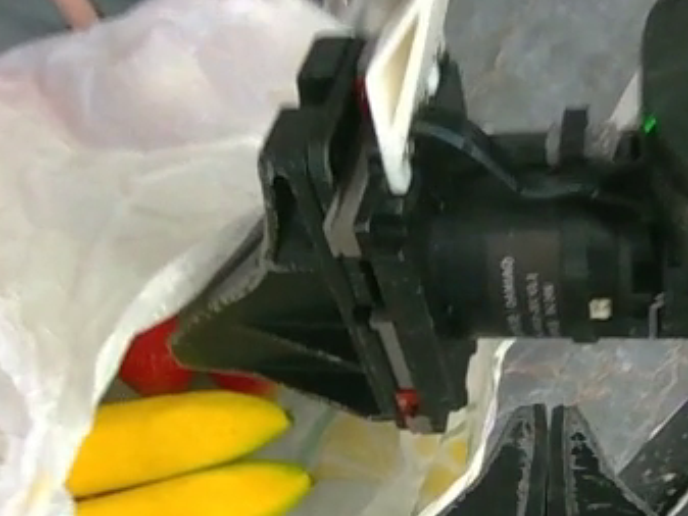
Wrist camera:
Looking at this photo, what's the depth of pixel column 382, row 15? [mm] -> 186 mm
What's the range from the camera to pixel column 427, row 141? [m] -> 0.213 m
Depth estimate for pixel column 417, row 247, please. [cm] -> 20.9 cm
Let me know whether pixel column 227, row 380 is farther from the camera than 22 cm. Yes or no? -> Yes
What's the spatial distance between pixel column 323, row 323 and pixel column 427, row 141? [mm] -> 75 mm
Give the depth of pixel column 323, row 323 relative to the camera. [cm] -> 26.6 cm
